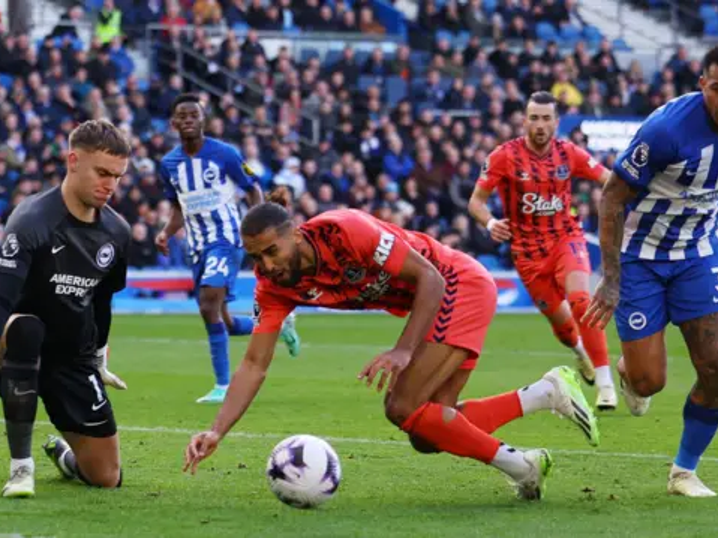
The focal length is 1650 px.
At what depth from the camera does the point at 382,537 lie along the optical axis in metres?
6.75

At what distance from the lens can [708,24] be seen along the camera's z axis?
133 ft

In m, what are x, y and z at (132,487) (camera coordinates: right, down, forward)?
(-1.14, 1.10, 8.31)

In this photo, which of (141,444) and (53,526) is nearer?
(53,526)

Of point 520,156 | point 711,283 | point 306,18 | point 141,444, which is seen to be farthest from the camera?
point 306,18

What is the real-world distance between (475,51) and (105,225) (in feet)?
91.2

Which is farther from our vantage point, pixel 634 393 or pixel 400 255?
pixel 634 393

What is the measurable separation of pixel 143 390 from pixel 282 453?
23.9 feet

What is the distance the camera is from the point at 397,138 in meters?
31.4

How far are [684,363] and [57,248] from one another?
1093 cm

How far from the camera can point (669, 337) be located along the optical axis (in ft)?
71.8

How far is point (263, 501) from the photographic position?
7830 millimetres

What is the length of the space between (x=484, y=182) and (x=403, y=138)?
18076 mm

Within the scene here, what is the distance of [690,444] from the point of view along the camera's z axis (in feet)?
26.6

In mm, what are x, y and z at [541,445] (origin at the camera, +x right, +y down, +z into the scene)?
(1150, 1112, 10393)

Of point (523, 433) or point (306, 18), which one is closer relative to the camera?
point (523, 433)

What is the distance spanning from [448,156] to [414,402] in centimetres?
2384

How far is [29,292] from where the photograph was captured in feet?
26.6

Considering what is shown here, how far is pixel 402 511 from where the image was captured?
7480 mm

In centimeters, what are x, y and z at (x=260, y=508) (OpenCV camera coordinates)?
(-45, 110, 758)

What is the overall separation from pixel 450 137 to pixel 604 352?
1969 cm

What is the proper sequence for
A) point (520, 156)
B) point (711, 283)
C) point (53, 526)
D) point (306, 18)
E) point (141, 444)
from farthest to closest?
1. point (306, 18)
2. point (520, 156)
3. point (141, 444)
4. point (711, 283)
5. point (53, 526)

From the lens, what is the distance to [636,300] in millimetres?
8470
